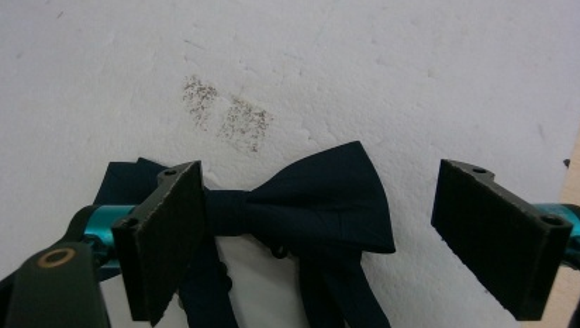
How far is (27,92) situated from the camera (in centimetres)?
16.4

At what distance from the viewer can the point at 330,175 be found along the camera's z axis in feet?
0.338

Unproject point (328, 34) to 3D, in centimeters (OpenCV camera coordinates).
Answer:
(2.0, -6.6, 15.5)

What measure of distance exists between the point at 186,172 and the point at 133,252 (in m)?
0.030

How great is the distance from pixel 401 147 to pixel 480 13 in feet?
0.264

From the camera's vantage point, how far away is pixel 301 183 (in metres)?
0.103

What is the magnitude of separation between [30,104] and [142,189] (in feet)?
0.328

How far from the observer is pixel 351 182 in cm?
10.0

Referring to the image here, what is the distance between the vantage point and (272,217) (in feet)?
0.324

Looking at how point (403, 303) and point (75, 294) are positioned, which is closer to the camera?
point (75, 294)

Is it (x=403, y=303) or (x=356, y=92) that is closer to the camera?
(x=403, y=303)

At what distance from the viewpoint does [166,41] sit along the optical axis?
164 mm

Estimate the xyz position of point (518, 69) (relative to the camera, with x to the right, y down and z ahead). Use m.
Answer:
(0.104, -0.043, 0.140)

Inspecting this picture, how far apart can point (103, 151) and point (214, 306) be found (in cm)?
9.9

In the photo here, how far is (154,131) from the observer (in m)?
0.150

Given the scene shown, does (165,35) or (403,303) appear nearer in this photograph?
(403,303)

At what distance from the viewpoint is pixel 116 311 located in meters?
0.123
